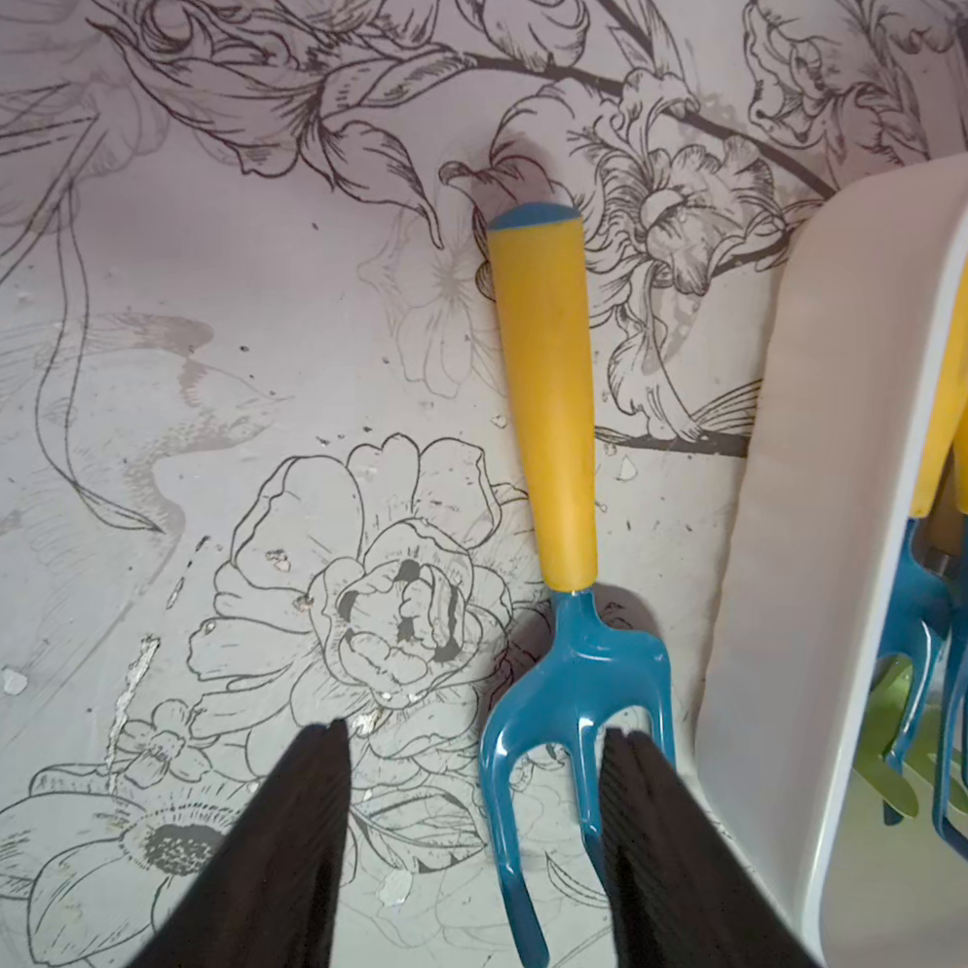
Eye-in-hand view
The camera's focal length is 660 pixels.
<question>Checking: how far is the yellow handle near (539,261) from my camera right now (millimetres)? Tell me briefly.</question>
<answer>The yellow handle near (539,261) appears at a camera distance of 165 mm.</answer>
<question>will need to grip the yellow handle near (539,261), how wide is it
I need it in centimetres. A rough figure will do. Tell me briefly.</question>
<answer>Side to side, the width of the yellow handle near (539,261) is about 2 cm.</answer>
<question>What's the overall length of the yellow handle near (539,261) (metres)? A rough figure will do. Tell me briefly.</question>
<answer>From one end to the other, the yellow handle near (539,261) is roughly 0.10 m.</answer>
